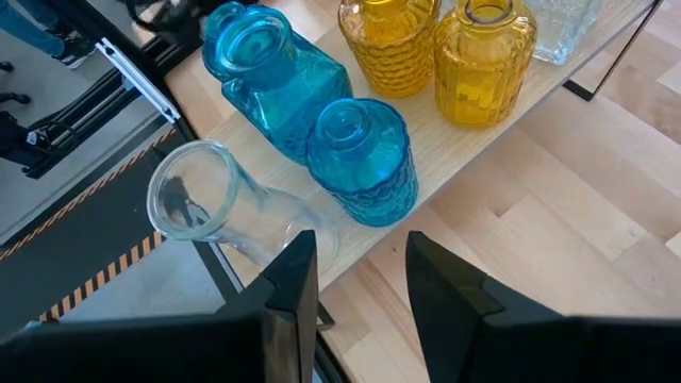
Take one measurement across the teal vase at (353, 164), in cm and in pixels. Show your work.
Real size ~ 5.9 cm
Edges: (311, 173), (411, 152)
Size in the image = sqrt((411 - 311)**2 + (173 - 152)**2) = 102 px
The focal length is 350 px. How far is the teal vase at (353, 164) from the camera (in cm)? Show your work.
Distance = focal length * real size / size in the image = 350 * 5.9 / 102 = 20.2 cm
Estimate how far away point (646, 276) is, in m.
0.333
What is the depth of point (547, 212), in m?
0.376
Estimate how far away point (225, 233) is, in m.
0.161
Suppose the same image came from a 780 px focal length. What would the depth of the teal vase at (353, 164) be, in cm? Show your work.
Distance = focal length * real size / size in the image = 780 * 5.9 / 102 = 45.1 cm
